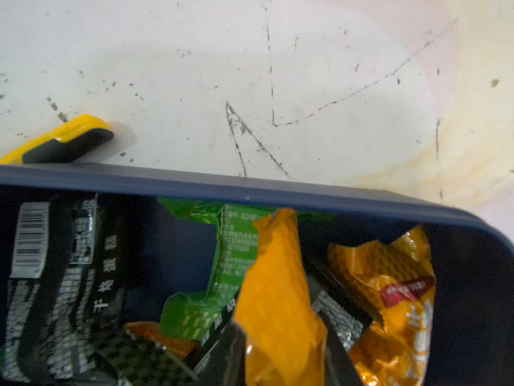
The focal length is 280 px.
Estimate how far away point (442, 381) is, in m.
0.117
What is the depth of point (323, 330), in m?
0.074
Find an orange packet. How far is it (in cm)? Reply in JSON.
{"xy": [277, 319], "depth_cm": 7.1}
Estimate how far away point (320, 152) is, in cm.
13.7
